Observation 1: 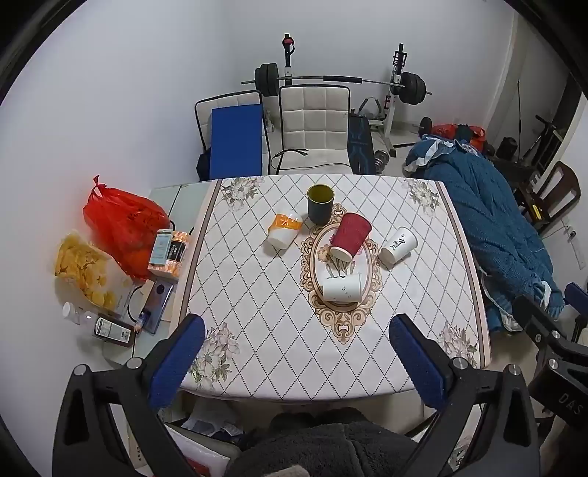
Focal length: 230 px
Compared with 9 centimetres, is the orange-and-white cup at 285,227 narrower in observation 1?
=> yep
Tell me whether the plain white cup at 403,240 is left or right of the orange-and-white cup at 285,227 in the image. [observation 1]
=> right
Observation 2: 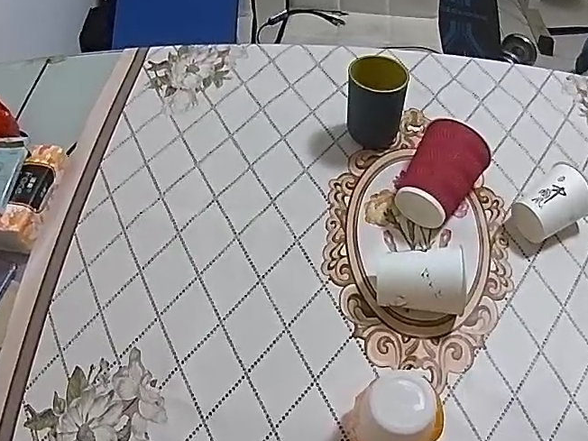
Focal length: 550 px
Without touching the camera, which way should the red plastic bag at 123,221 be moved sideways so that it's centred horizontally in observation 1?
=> right
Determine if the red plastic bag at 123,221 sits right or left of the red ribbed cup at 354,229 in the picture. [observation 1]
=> left
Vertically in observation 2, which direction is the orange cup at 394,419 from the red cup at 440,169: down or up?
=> down
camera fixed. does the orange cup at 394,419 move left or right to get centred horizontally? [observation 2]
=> left
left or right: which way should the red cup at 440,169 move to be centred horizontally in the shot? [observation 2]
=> left
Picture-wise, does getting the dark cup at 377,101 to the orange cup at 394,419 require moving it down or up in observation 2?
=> down
